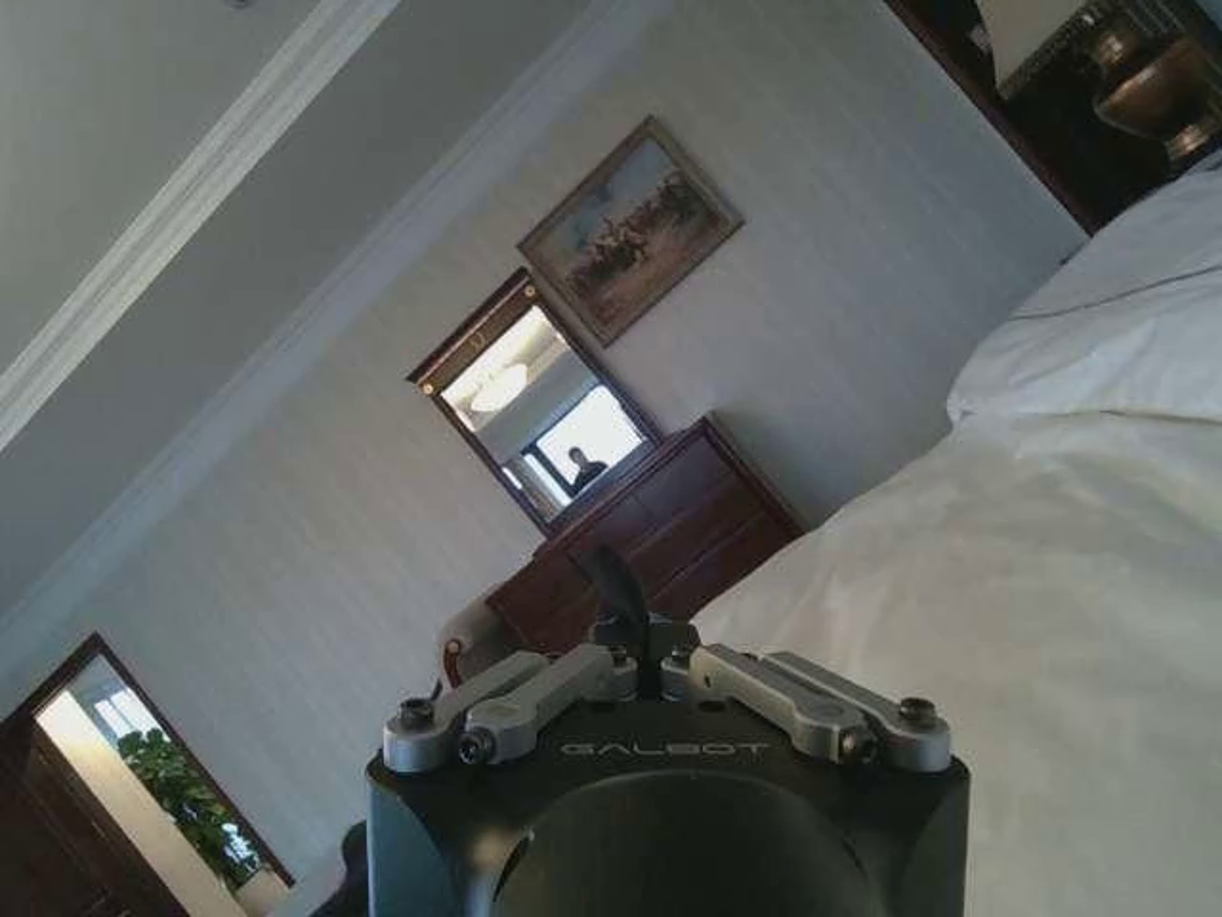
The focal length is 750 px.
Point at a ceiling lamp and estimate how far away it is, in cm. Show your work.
Pixel: (506, 383)
Opposite edges: (474, 409), (526, 370)
Apparent size = sqrt((526 - 474)**2 + (409 - 370)**2) = 65 px
Real size ~ 30.0 cm
Distance = focal length * real size / apparent size = 750 * 30.0 / 65 = 346.2 cm
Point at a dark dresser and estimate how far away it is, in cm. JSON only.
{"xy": [694, 520], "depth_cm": 284.2}
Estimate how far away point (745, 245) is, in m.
3.145
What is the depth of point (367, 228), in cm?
328.1
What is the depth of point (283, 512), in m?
3.693
